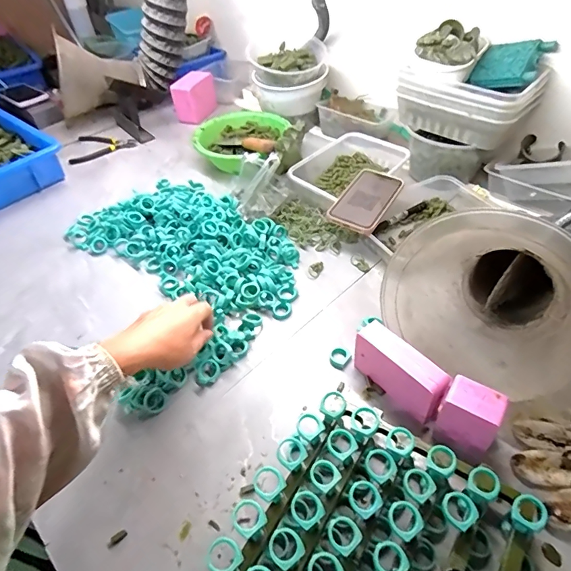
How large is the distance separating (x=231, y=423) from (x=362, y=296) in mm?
262

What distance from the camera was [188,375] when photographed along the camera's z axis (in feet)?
1.744

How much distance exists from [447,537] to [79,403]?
352 millimetres

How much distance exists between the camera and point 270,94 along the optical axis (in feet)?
2.968

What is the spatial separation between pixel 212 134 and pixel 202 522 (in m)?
0.755

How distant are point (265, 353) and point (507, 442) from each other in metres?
0.295

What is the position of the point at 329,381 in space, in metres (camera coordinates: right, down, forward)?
(0.054, 0.119, 0.518)

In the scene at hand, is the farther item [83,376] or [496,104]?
[496,104]

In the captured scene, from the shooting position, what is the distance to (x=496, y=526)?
39.0 centimetres

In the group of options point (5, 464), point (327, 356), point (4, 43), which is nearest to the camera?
point (5, 464)

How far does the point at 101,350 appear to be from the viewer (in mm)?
389

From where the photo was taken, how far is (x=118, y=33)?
1.313 m

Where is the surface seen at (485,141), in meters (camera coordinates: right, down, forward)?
(0.331, -0.238, 0.691)

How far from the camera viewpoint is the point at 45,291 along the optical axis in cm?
65.3

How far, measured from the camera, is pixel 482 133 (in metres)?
0.685

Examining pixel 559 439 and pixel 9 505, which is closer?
pixel 9 505

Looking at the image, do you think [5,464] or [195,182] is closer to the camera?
[5,464]

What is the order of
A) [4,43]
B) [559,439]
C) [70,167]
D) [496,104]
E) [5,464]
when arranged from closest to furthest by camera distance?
[5,464] → [559,439] → [496,104] → [70,167] → [4,43]

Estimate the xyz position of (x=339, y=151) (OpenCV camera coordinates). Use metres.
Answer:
(0.112, -0.279, 0.870)

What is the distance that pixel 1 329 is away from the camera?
24.13 inches

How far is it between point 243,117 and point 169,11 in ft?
1.044

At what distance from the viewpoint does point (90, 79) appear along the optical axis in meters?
1.010

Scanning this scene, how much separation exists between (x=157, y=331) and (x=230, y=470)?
169 millimetres
